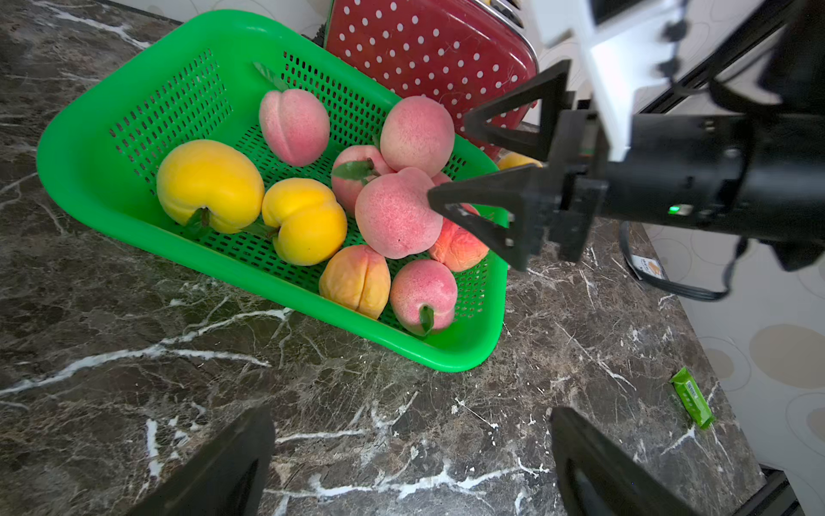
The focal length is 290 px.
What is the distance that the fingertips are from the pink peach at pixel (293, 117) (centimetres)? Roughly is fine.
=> 31 centimetres
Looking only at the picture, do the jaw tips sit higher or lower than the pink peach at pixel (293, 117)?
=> lower
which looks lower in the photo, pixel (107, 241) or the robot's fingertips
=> the robot's fingertips
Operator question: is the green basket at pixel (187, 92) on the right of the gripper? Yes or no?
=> no
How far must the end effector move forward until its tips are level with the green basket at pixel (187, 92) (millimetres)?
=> 254 millimetres
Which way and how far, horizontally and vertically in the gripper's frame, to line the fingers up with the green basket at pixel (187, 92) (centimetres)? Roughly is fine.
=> left by 21 centimetres, up by 10 centimetres
